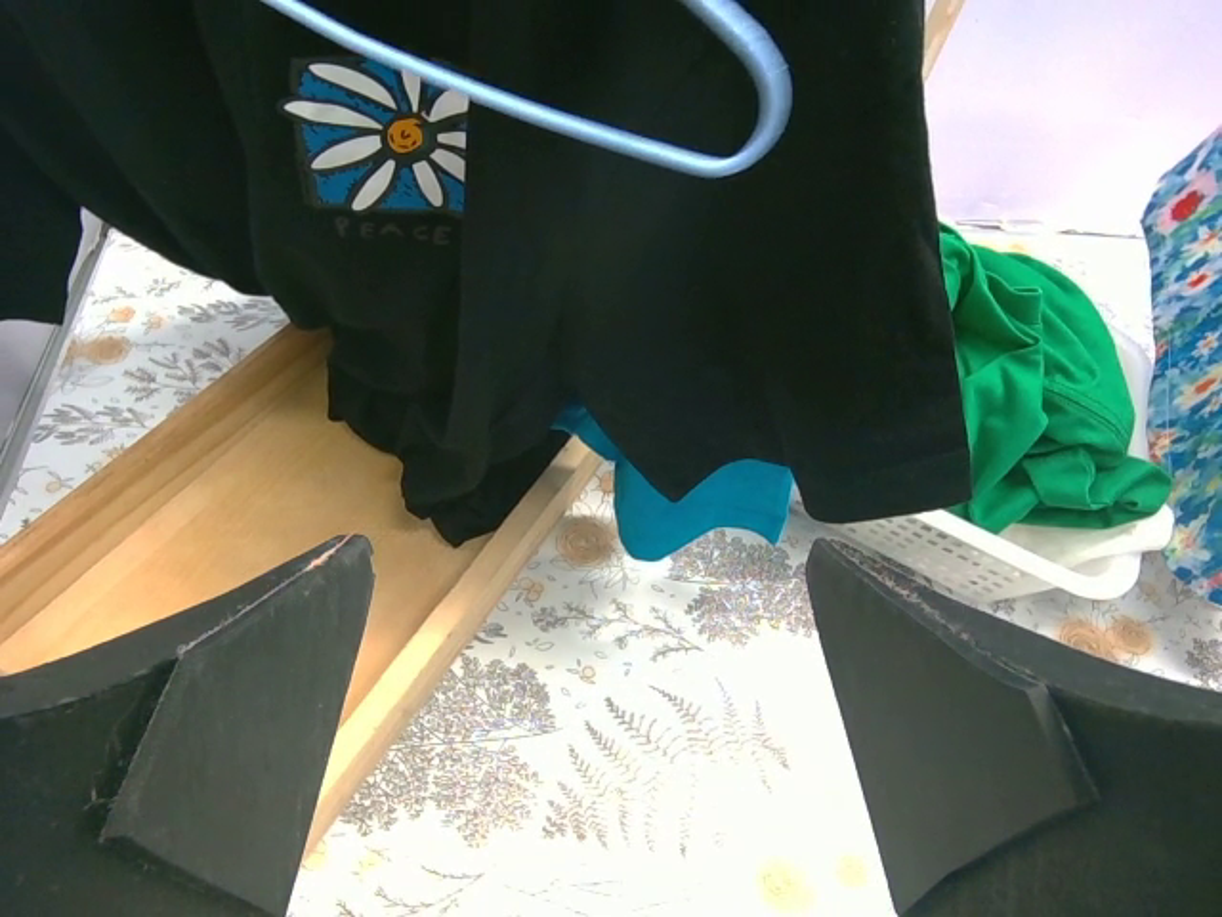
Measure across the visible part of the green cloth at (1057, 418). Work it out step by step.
Real size ≈ 16.0 cm
Opposite edges: (1052, 270), (1061, 525)
Size in the image = √((1061 - 1052)² + (525 - 270)²) = 255 px
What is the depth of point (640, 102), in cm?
22.5
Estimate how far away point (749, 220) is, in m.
0.24
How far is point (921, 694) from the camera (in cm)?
9.9
